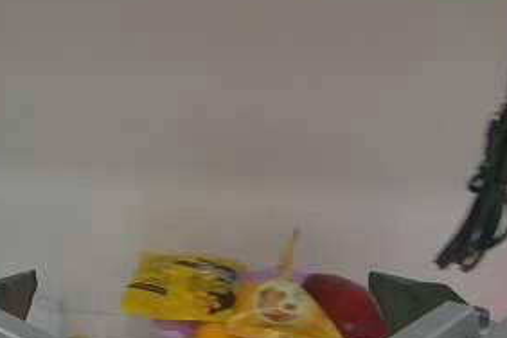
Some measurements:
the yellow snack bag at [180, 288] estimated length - 8 centimetres
